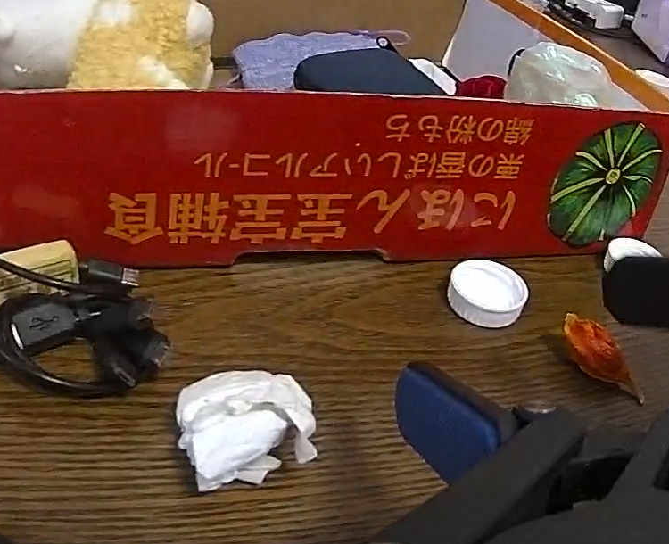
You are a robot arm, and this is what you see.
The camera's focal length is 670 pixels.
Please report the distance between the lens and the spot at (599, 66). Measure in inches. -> Close to 11in.
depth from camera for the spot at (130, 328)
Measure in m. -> Estimated at 0.19m.
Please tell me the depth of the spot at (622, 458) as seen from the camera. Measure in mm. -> The camera is 97mm from the spot at (622, 458).
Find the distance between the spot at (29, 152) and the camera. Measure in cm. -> 19cm from the camera.
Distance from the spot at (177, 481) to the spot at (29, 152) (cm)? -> approx 11cm
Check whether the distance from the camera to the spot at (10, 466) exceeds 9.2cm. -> yes
